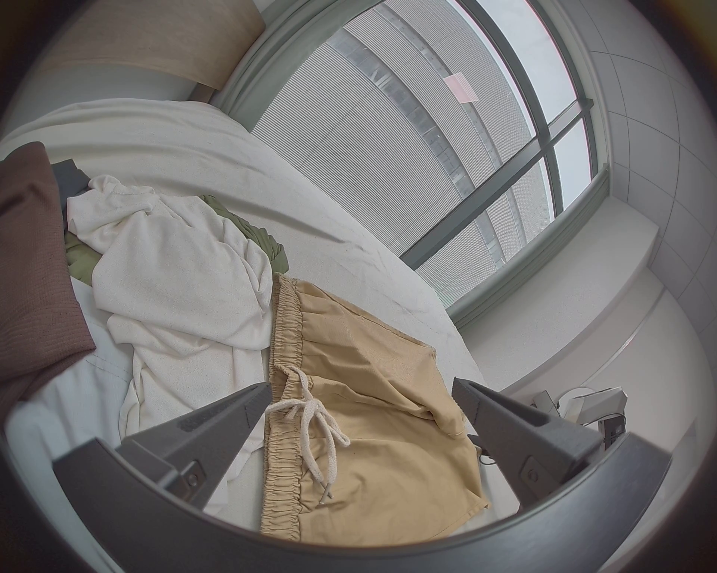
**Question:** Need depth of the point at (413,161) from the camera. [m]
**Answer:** approximately 1.051 m

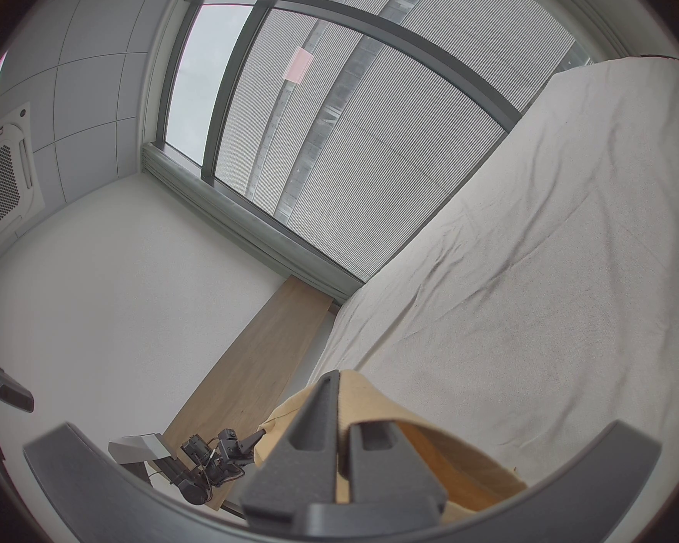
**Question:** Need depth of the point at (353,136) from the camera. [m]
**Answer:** approximately 0.993 m

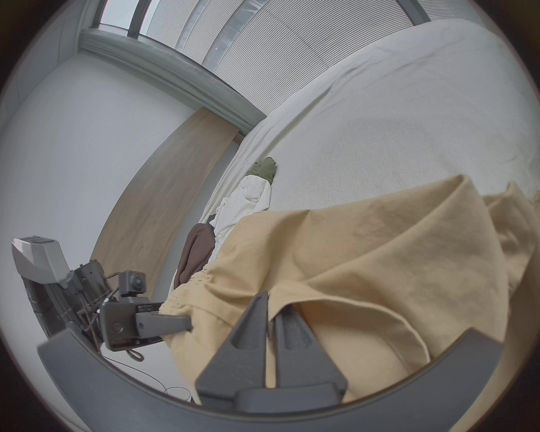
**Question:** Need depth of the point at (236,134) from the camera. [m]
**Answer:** approximately 1.127 m

